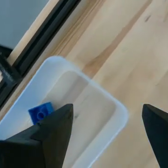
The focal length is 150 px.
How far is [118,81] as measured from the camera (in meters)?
0.242

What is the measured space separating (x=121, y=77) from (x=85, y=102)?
7.3 centimetres

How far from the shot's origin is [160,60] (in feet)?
0.759

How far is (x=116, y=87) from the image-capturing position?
0.243 metres

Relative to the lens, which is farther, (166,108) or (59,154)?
(166,108)

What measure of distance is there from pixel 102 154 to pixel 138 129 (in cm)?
7.2

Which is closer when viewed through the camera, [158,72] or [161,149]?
[161,149]

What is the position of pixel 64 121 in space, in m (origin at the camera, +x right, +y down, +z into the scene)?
(-0.010, 0.021, 0.082)

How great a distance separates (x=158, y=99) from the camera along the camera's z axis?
23.1 centimetres

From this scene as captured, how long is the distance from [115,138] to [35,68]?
0.585 ft

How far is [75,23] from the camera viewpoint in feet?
0.837

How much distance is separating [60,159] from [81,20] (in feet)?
0.744

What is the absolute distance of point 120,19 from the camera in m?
0.243

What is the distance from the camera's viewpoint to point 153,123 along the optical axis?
0.087 metres

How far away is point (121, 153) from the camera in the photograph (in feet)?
0.788

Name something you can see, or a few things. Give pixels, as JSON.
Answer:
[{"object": "clear tray", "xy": [86, 100]}]

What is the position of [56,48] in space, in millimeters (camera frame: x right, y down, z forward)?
(-46, -60, 261)
